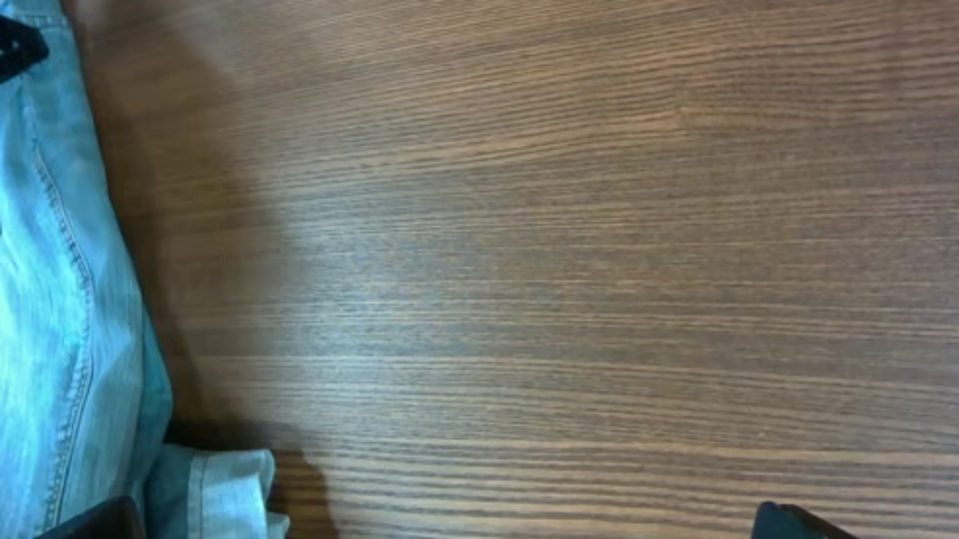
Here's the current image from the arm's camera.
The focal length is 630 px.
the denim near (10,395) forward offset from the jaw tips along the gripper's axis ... 0.191 meters.
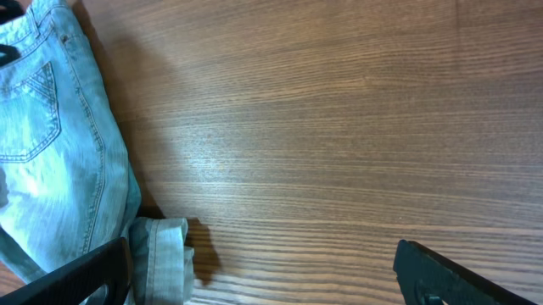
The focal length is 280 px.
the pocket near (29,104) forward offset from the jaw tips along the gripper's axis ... 0.285 meters.
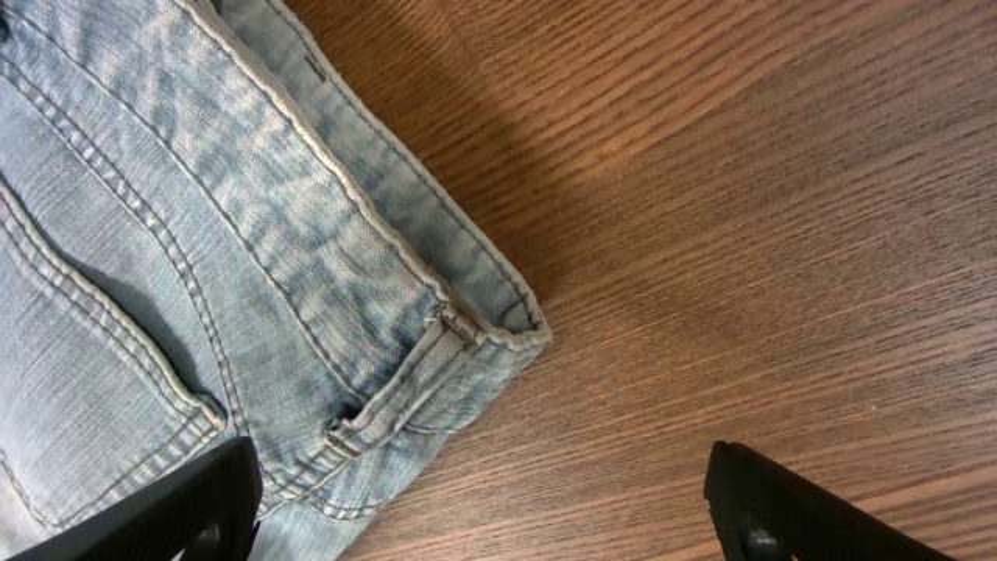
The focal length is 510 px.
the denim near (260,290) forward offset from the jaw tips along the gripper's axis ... 0.060 meters.
